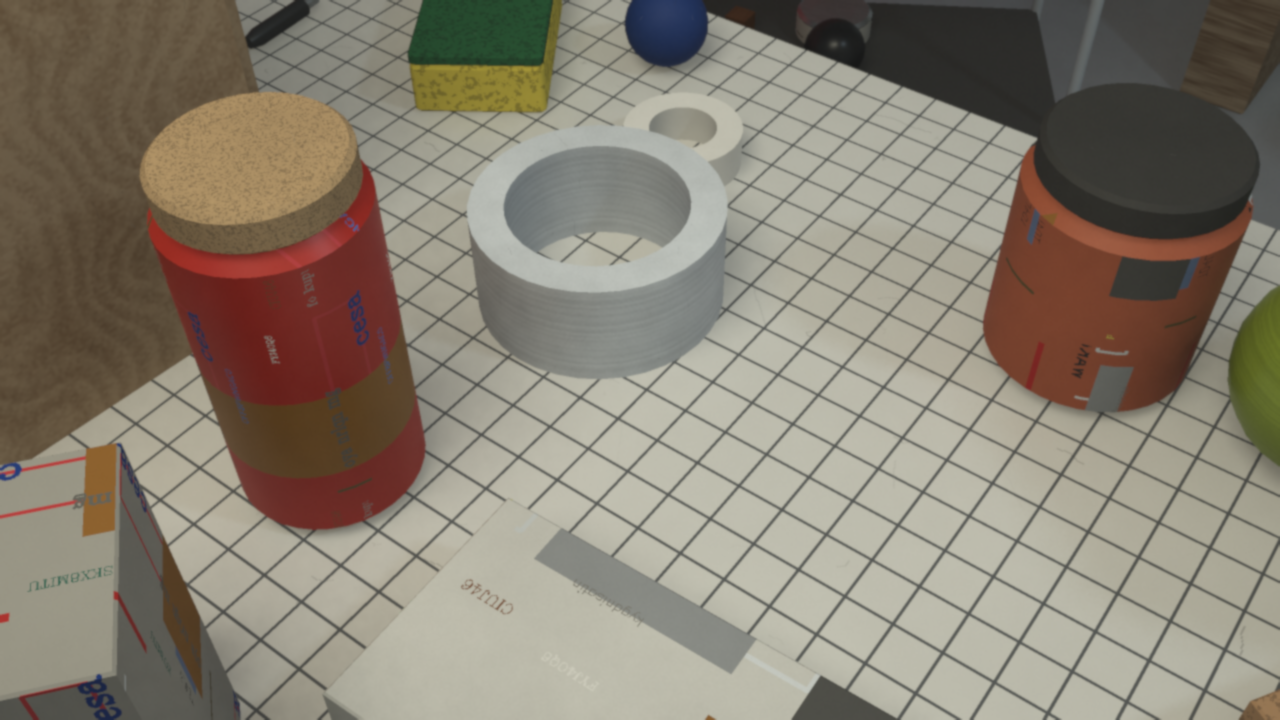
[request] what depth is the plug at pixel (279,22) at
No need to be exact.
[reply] 70 centimetres
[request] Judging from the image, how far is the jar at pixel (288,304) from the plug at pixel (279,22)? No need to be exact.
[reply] 36 centimetres
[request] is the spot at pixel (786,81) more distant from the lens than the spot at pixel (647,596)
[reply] yes
